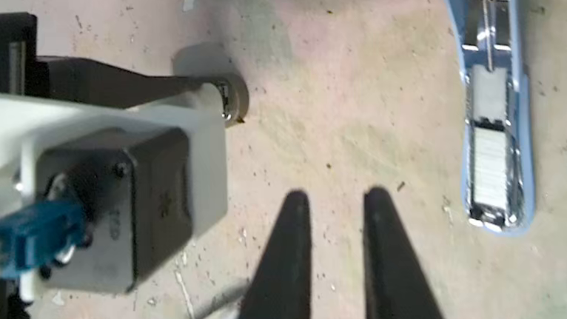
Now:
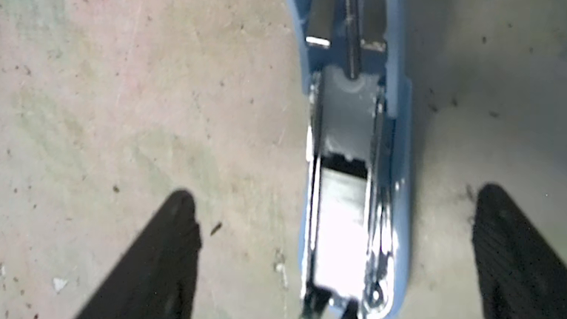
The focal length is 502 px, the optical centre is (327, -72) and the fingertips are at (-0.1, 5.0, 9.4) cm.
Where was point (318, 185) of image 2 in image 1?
[472, 139]
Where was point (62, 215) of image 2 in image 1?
[289, 188]
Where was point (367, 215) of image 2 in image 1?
[505, 156]
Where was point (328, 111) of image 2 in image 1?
[476, 91]
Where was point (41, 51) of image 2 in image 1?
[273, 76]
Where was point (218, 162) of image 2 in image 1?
[400, 141]
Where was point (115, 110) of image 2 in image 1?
[327, 112]
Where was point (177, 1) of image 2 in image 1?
[368, 37]
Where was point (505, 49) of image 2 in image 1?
out of view
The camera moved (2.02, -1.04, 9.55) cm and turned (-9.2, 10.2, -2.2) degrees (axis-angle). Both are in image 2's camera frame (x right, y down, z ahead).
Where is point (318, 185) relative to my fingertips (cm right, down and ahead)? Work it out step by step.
Same point in image 1: (472, 139)
Lens distortion: small
Corrected for the turn = (472, 139) rotated by (9.2, -10.2, 2.2) degrees = (368, 47)
Parallax in y = 47 − 185 = -138 px
Pixels from centre = 47 − (-72) = 119 px
Depth = (focal length × move down − pixels from centre × move ahead) / parallax = (502 × (-1.04) − 119 × 9.55) / (-138) = (-522.08 − 1136.45) / (-138) = -1658.53 / (-138) = 12.0 cm
Right of the camera ≈ -0.2 cm
Down from the camera ≈ 5.7 cm
Offset = (right, down, depth) − fingertips = (-0.2, 5.7, 12.0) − (-0.1, 5.0, 9.4) = (-0.1, 0.7, 2.6) cm
Would the fingertips close on that exact spot? no
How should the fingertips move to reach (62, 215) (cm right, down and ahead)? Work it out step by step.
Same point in image 1: (289, 188)
Lens distortion: small
Corrected for the turn = (289, 188) rotated by (9.2, -10.2, 2.2) degrees = (194, 96)
Parallax in x = 194 − 62 = 132 px
Pixels from centre = 194 − 327 = -133 px
Depth = (focal length × move right − pixels from centre × move ahead) / parallax = (502 × 2.02 − (-133) × 9.55) / 132 = (1014.04 − (-1270.15)) / 132 = 2284.19 / 132 = 17.3 cm
Right of the camera ≈ -9.2 cm
Down from the camera ≈ 9.3 cm
Offset = (right, down, depth) − fingertips = (-9.2, 9.3, 17.3) − (-0.1, 5.0, 9.4) = (-9.1, 4.3, 7.9) cm
Would the fingertips close on that exact spot? no
